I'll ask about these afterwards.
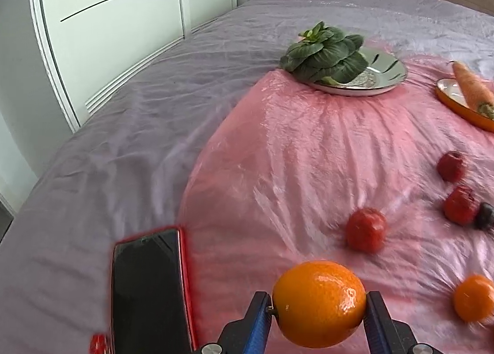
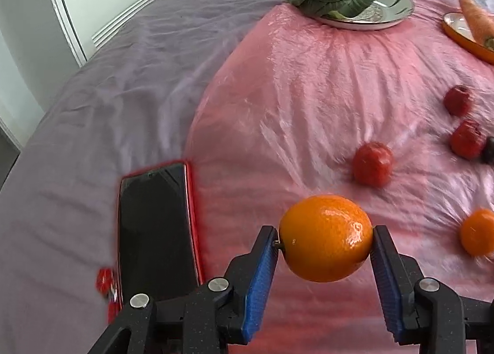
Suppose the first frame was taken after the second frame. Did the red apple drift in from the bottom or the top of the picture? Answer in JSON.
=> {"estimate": "the top"}
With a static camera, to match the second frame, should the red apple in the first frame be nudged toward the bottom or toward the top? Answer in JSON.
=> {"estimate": "toward the top"}
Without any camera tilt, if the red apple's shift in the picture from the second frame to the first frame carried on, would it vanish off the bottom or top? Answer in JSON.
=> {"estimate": "bottom"}
